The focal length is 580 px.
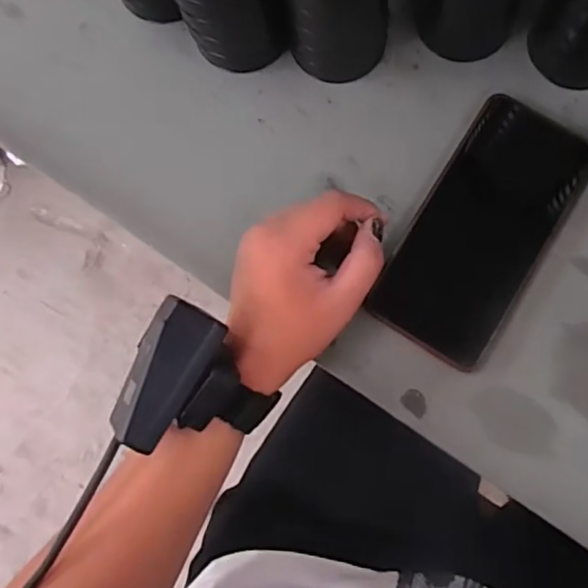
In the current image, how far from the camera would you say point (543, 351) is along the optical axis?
0.337 meters

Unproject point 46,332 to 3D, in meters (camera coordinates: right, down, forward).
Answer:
(-0.414, 0.052, 1.089)

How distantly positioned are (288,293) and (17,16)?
0.284m

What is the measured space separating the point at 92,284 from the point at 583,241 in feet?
3.041

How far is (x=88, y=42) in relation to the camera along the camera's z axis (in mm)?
402

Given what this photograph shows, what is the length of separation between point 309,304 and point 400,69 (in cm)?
18.0

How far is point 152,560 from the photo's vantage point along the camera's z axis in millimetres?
347

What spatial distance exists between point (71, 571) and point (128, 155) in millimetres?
235

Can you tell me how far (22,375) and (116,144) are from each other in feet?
2.651

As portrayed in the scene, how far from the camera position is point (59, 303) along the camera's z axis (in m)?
1.115

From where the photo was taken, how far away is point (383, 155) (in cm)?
36.6

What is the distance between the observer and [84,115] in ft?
1.285

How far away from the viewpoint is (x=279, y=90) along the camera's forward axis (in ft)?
1.245

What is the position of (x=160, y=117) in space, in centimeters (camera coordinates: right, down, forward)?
(-8.6, -12.1, 39.0)

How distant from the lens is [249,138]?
38.0 centimetres

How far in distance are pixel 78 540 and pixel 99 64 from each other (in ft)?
0.946

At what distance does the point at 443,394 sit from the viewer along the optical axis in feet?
1.135

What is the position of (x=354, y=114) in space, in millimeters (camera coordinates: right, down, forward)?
(42, -121, 370)
